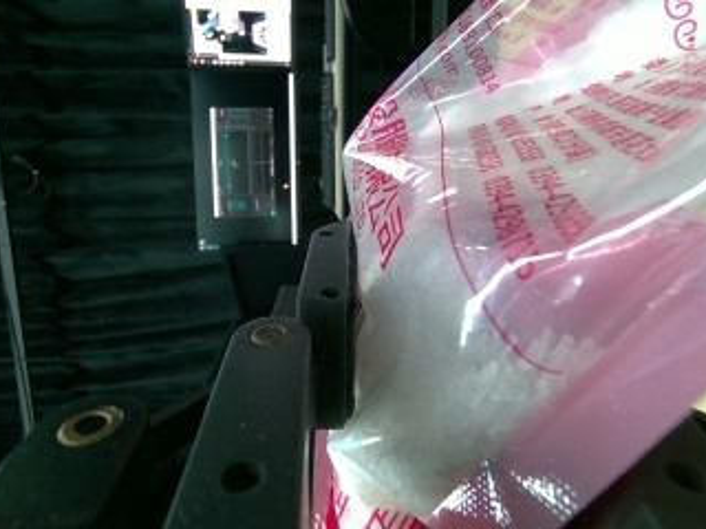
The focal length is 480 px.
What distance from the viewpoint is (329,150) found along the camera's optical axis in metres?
1.51

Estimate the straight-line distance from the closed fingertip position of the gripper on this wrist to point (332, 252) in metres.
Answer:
0.01

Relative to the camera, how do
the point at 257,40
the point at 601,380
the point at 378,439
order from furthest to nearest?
the point at 257,40 → the point at 378,439 → the point at 601,380

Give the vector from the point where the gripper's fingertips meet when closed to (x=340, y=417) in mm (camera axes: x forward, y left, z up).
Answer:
(-21, 11, -32)

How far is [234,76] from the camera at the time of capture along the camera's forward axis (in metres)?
1.61

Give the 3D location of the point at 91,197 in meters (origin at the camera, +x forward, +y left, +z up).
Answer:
(1.951, 1.046, 0.270)

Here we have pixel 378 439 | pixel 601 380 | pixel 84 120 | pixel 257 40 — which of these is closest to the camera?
pixel 601 380

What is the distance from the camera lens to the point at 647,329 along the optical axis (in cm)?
5.7

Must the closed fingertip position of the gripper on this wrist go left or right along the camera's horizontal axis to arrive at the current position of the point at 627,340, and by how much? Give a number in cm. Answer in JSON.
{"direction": "right", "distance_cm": 2.6}

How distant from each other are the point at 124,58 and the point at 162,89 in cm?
17.5

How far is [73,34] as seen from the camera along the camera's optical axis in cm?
183.4

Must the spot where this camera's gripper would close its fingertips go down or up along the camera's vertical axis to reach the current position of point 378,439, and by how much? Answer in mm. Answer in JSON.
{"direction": "down", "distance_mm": 35}

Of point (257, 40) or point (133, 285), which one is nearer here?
point (257, 40)

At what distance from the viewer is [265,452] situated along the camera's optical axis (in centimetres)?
5.6

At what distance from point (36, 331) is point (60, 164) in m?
0.72

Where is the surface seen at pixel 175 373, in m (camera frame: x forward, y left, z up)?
(2.104, 0.769, -0.474)

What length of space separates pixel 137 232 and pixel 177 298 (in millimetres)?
313

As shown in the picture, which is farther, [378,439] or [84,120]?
[84,120]

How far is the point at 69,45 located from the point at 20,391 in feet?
4.79

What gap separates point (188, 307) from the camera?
2.05m

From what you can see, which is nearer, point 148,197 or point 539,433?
point 539,433

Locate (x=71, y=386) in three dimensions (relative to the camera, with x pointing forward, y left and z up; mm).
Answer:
(2115, 1221, -533)

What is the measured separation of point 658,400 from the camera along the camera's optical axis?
0.180 ft

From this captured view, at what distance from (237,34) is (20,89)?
931mm

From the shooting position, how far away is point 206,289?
2036mm

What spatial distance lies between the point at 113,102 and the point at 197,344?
1.03 meters

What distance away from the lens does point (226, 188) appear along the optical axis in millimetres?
1677
